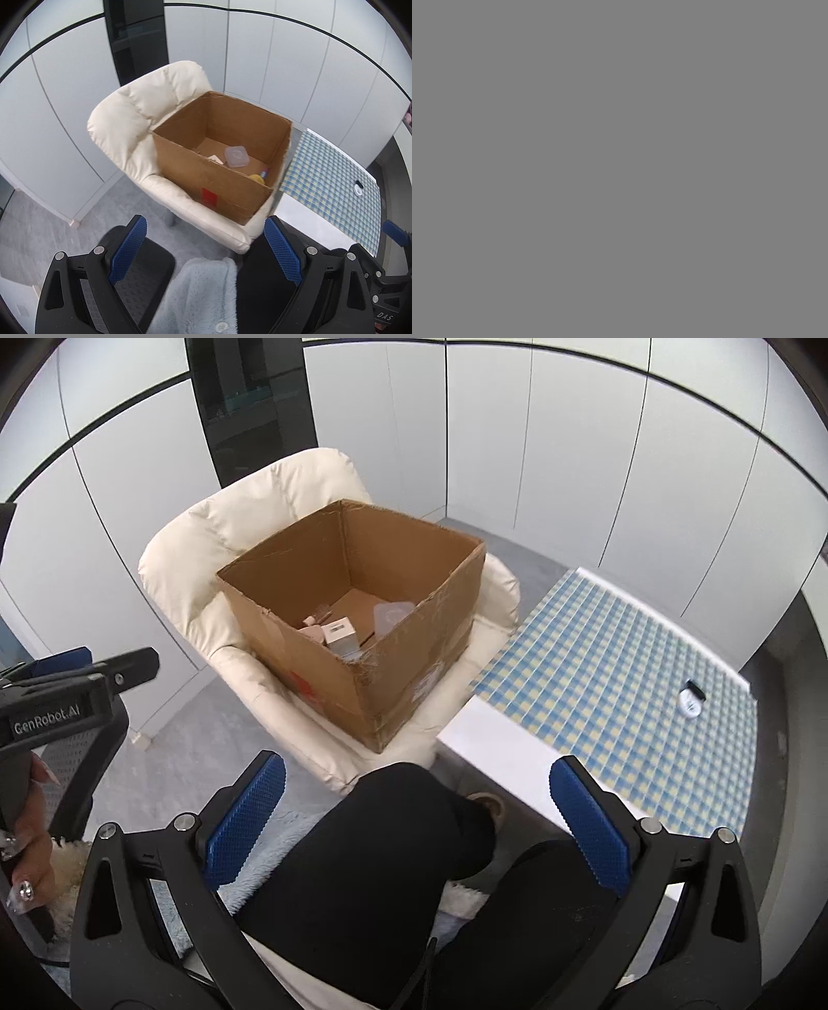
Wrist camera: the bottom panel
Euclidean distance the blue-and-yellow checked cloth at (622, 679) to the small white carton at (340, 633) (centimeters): 50
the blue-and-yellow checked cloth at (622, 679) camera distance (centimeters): 48
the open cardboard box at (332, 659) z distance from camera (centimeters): 31
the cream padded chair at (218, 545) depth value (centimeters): 48
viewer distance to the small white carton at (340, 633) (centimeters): 54
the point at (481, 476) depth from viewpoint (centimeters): 138
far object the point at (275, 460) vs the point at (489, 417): point at (489, 417)
